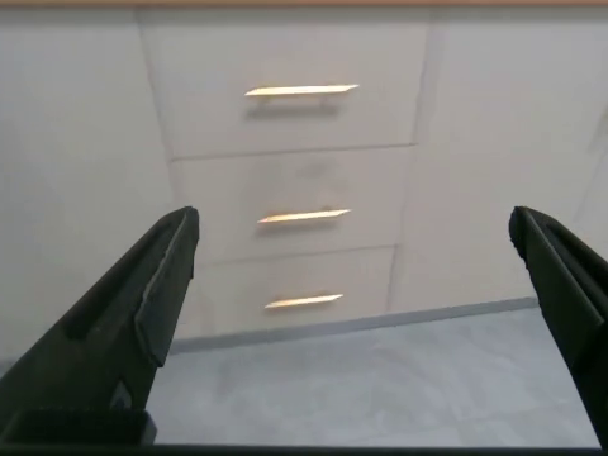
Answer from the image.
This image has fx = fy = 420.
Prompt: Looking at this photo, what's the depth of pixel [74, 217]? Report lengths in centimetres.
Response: 70.3 centimetres.

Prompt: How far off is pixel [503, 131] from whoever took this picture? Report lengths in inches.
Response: 27.9 inches.

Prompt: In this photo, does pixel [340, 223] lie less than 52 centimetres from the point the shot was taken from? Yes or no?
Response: No.

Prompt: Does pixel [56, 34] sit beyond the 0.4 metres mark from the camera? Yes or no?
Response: Yes.

